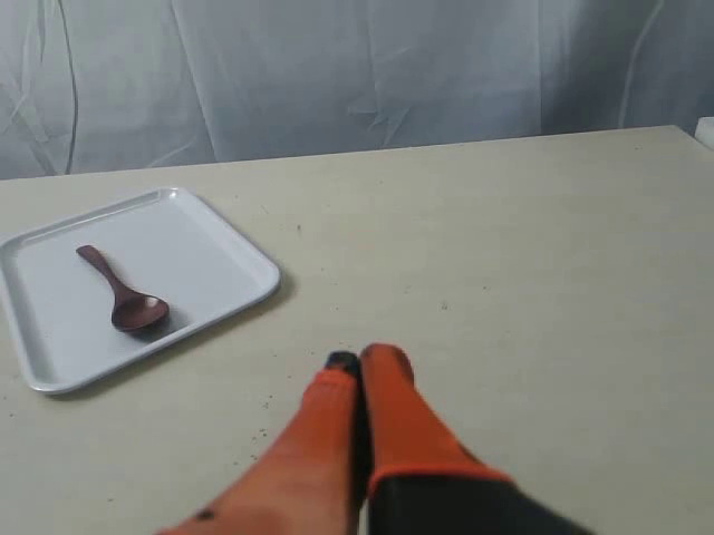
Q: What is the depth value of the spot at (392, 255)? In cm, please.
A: 48.4
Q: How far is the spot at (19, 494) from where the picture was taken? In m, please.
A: 0.312
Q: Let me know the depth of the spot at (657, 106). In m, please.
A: 0.750
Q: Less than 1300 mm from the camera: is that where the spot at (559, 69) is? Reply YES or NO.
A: YES.
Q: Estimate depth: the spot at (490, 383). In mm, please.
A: 353
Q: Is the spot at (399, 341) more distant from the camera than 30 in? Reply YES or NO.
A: NO.
